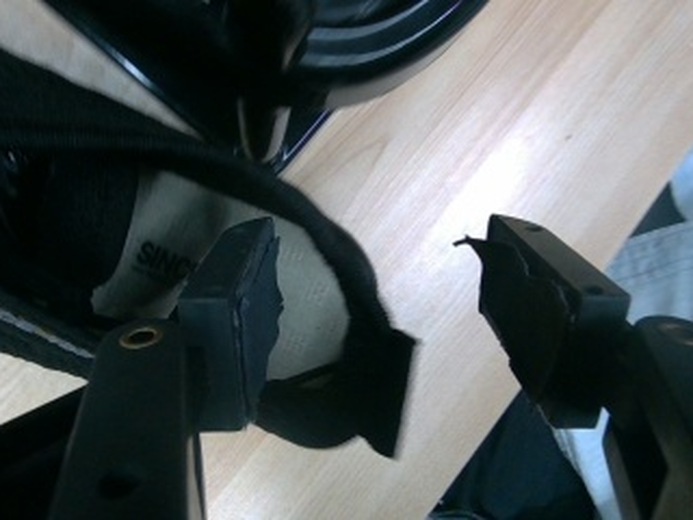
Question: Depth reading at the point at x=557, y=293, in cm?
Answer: 8.0 centimetres

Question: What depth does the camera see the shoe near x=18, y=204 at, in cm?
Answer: 15.9 centimetres

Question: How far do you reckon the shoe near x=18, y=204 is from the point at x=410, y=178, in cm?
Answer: 15.2 centimetres

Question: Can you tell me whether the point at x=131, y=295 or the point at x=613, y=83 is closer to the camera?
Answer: the point at x=131, y=295

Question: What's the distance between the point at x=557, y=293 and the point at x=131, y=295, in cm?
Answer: 16.0 centimetres

